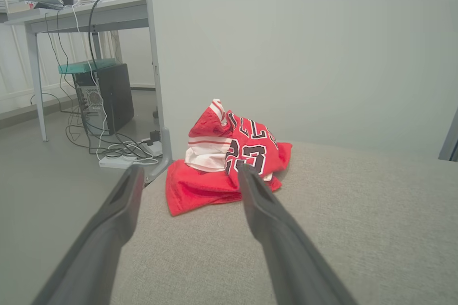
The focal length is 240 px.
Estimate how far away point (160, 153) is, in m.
1.37
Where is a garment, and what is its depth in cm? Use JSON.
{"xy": [232, 142], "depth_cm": 38.7}
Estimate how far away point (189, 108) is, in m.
0.98
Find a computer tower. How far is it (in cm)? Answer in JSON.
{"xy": [112, 89], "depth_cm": 170.1}
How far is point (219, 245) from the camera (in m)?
0.28
